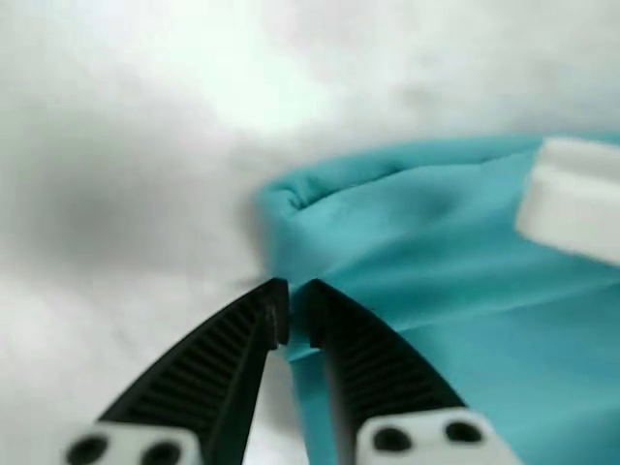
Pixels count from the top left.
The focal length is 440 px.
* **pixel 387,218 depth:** 4 inches
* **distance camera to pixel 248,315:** 4 inches
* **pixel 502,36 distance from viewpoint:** 4 inches
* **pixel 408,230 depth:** 5 inches
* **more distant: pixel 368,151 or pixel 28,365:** Pixel 28,365
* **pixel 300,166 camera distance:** 4 inches
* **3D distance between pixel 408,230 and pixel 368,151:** 1 inch
